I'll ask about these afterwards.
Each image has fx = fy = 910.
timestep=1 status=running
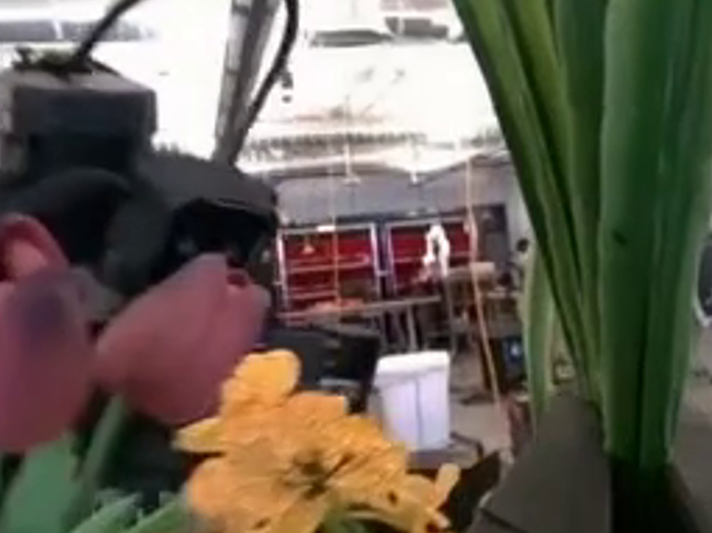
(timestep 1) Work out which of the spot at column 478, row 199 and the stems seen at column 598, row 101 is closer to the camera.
stems seen at column 598, row 101
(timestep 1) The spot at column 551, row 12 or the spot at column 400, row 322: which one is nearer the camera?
spot at column 551, row 12
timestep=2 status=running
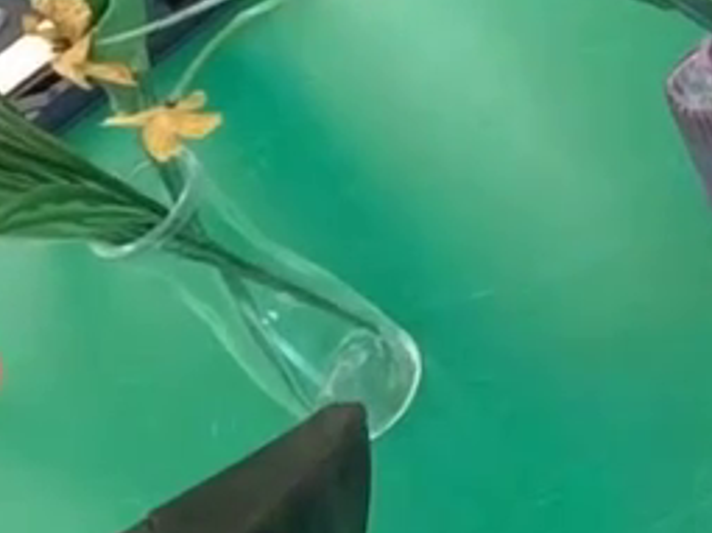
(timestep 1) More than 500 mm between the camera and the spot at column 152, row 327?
No.
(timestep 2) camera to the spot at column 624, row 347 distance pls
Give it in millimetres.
350
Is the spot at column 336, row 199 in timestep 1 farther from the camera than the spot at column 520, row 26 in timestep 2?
Yes.
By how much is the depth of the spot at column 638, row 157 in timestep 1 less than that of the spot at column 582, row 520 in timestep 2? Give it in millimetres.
233
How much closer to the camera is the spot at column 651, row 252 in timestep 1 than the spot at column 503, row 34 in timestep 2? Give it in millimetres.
423
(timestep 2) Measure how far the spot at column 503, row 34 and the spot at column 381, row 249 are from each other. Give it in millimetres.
149
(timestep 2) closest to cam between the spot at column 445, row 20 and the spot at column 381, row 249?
spot at column 381, row 249
